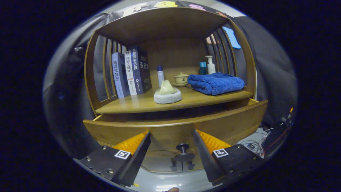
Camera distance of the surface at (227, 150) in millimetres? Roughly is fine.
Approx. 64 millimeters
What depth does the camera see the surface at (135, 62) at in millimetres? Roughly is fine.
Approx. 334 millimeters
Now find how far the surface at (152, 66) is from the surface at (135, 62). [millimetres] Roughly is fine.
Approx. 221 millimeters
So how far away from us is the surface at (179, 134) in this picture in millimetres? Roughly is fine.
Approx. 142 millimeters
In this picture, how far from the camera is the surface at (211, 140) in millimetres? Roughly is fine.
Approx. 101 millimeters
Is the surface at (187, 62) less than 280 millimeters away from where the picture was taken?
No
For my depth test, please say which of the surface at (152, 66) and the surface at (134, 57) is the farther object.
The surface at (152, 66)
